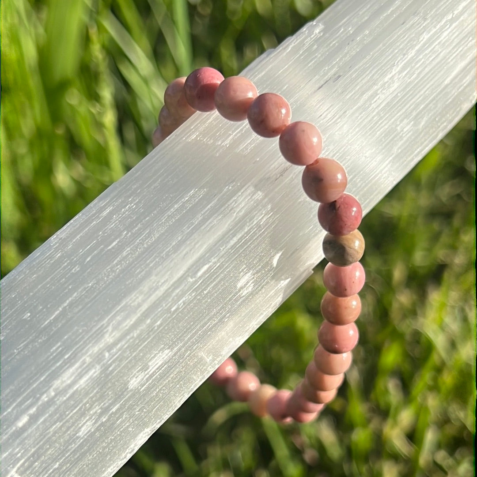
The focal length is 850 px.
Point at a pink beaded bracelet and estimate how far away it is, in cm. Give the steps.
Location: (329, 215)
Endpoints: (247, 80), (331, 399)
Size in the image = √((331 − 247)² + (399 − 80)²) = 330 px
Real size ≈ 5.5 cm
Depth = focal length × real size / size in the image = 850 × 5.5 / 330 = 14.2 cm
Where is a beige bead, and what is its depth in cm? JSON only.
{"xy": [343, 248], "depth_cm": 13.8}
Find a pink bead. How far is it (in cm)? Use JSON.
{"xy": [269, 115], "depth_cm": 13.4}
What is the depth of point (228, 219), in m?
0.137
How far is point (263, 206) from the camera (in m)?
0.140
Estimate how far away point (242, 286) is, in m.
0.138
